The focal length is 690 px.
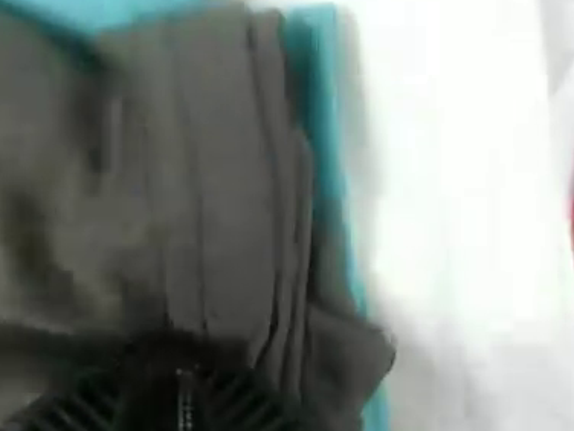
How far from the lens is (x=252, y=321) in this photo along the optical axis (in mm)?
115

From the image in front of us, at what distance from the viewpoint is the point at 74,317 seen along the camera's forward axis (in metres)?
0.111

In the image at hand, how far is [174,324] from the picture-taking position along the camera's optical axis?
0.375ft

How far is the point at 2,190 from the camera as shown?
0.343 feet

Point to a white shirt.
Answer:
(464, 210)

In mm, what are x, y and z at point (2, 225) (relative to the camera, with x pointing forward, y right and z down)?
(105, -45, 1)

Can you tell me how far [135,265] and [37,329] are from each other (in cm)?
1.9

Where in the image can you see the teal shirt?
(319, 133)

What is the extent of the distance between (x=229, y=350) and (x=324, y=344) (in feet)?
0.056

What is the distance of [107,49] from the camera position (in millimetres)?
113

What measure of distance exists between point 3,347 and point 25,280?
1.2 centimetres

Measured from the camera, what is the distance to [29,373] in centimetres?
11.2

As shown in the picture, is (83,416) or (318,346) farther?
(318,346)

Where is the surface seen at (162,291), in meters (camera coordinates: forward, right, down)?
(0.113, -0.021, 0.012)

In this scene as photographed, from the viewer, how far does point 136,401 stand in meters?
0.108

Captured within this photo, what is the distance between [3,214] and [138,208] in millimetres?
21

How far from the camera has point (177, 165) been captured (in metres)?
0.111
